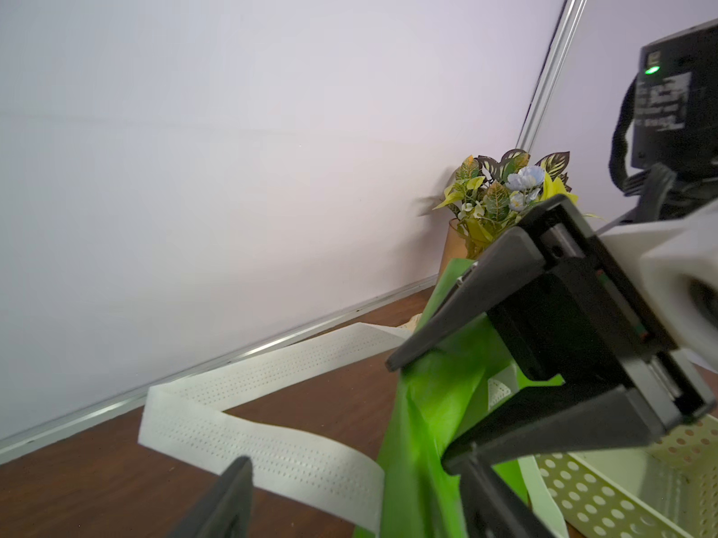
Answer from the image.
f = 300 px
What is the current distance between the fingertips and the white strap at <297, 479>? The gap is 34 millimetres.
